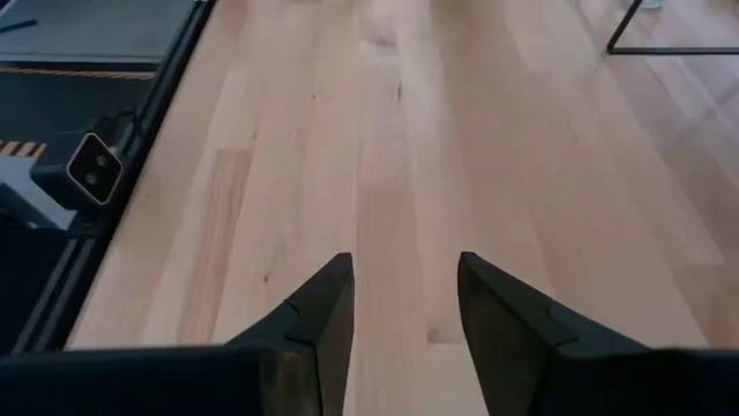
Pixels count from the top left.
The camera sees pixel 400,108 at a depth of 15 in.
The range from the camera to pixel 588,298 is 10 in.
Measured in 3D, the distance from pixel 400,108 to pixel 523,84 is 6 in.
The range from the camera to pixel 523,84 is 16 in.
Measured from the camera, pixel 19,228 is 11 in away.
